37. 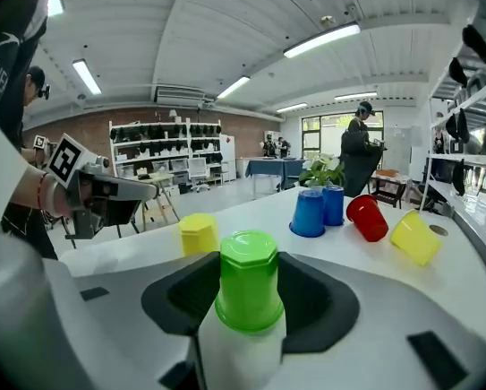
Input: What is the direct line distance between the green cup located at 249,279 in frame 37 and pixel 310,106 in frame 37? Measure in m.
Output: 6.18
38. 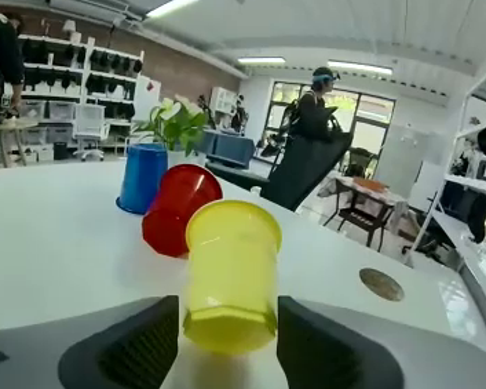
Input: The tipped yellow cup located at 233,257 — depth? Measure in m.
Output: 0.11
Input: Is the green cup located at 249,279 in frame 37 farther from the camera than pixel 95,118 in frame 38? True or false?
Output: false
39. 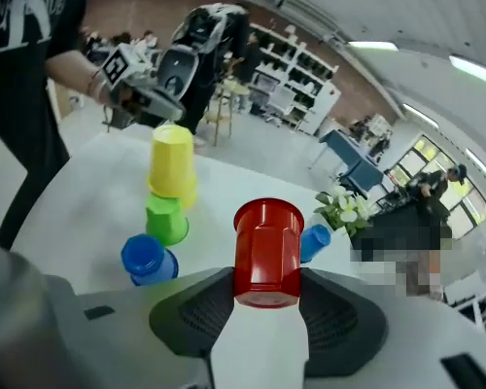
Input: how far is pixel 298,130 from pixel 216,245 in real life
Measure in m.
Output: 4.29
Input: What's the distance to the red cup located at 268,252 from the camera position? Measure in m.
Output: 0.10
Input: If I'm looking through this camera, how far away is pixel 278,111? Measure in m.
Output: 3.42
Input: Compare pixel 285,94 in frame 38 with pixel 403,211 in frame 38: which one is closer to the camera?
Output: pixel 403,211 in frame 38
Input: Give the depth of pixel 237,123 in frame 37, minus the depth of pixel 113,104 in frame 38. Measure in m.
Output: 1.39
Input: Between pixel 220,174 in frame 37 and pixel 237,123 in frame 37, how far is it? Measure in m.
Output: 2.12
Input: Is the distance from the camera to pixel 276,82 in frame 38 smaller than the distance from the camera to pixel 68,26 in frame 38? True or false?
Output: false
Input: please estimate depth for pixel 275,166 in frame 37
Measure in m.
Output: 1.99
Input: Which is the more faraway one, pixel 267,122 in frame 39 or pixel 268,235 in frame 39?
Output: pixel 267,122 in frame 39
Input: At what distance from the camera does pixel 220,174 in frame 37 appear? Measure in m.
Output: 4.21
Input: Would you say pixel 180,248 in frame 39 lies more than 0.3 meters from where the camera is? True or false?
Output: false
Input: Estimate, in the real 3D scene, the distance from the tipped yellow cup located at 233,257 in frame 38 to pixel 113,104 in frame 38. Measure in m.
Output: 4.30
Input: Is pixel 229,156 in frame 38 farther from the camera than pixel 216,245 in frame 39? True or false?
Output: true
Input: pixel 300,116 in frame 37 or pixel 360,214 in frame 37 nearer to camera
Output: pixel 360,214 in frame 37
